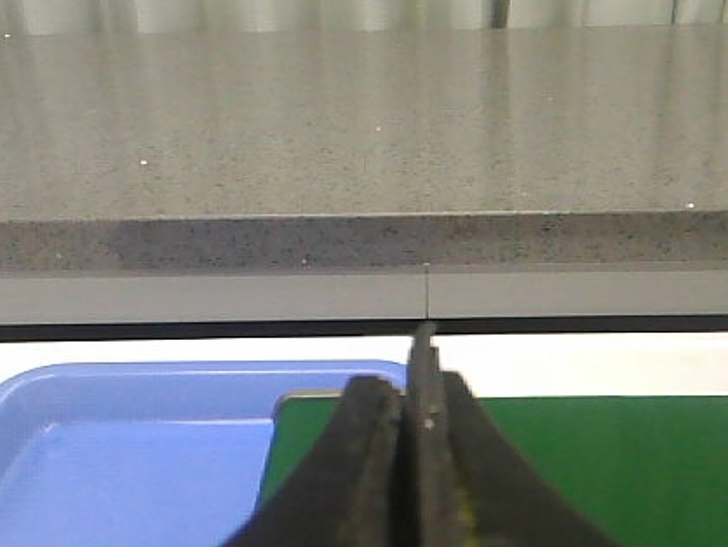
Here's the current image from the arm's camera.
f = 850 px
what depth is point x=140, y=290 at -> Close to 61.6 centimeters.
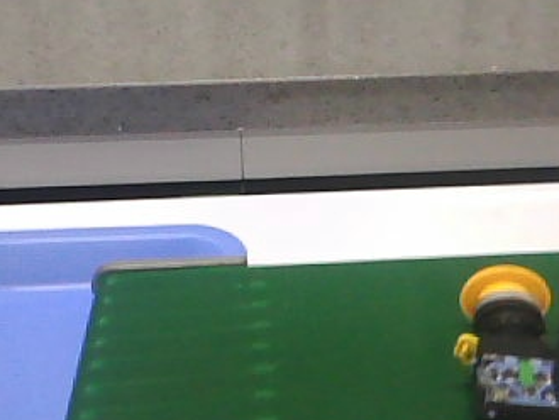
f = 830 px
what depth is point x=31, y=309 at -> Close to 50.9 centimeters.
